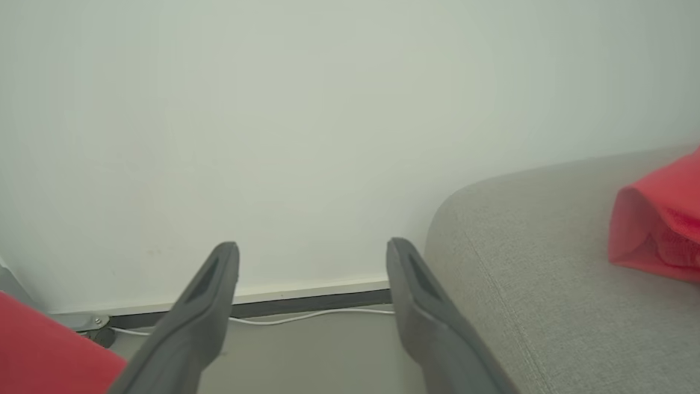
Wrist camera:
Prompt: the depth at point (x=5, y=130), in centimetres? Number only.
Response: 63.9

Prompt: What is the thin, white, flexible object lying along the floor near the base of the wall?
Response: A cable or cord

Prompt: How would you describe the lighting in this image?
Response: Soft, diffuse and fairly even

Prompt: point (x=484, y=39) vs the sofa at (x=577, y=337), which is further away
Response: point (x=484, y=39)

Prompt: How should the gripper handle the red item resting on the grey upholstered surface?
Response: It should pinch a fold of the material gently and lift it slowly.

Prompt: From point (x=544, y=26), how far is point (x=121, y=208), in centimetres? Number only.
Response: 83.5

